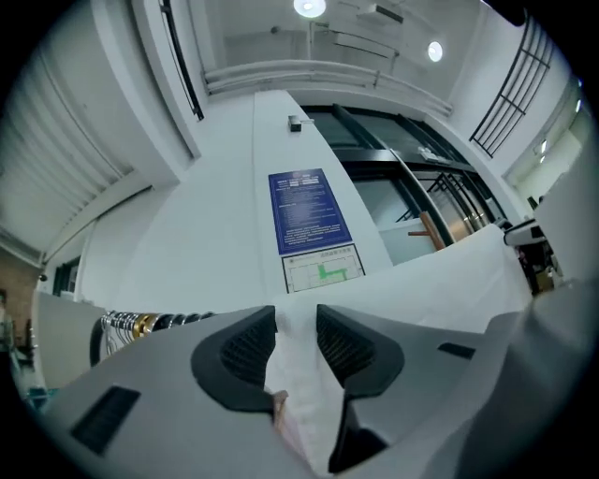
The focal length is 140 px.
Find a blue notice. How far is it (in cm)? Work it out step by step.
Pixel: (309, 218)
Edge pixels: (273, 215), (336, 203)
Apparent size = sqrt((336 - 273)^2 + (215 - 203)^2) = 64 px
True size ≈ 29.7 cm
Depth = focal length * true size / apparent size = 140 * 29.7 / 64 = 65.0 cm
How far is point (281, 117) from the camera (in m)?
1.113
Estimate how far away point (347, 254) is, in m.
0.534
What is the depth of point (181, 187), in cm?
73.8
